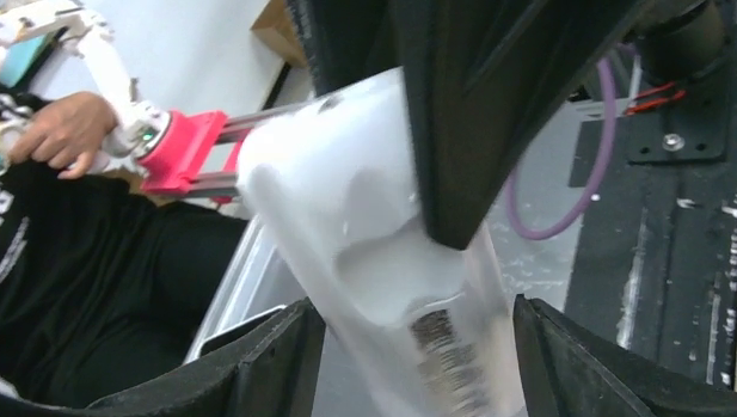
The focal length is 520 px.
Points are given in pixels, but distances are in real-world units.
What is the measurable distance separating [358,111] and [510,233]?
0.358 metres

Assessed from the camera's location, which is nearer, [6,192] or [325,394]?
[325,394]

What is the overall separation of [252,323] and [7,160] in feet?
2.497

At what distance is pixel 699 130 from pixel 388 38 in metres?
0.345

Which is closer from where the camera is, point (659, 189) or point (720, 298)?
point (720, 298)

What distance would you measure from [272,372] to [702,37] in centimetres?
38.5

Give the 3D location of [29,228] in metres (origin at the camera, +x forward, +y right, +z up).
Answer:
(0.779, -0.472, -0.027)

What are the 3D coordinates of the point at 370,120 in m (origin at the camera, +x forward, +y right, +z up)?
(0.104, 0.001, 0.018)

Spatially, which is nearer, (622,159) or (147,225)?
(622,159)

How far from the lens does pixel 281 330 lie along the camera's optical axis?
0.403 feet

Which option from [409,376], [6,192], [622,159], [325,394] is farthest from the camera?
[6,192]

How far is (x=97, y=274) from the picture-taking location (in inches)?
32.86

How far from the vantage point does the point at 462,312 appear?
12.9 cm

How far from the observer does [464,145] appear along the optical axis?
10.4 centimetres

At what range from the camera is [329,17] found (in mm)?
108

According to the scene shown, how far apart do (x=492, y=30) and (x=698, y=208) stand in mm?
322

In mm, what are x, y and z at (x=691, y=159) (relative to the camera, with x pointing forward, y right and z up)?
(353, 236, 36)

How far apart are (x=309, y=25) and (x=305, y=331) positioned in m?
0.072

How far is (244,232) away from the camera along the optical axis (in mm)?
791

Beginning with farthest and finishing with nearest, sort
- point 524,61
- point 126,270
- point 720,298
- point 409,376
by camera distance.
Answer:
1. point 126,270
2. point 720,298
3. point 409,376
4. point 524,61

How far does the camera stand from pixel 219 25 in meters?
1.861

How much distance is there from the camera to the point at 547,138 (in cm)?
45.6

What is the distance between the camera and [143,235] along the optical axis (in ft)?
2.853
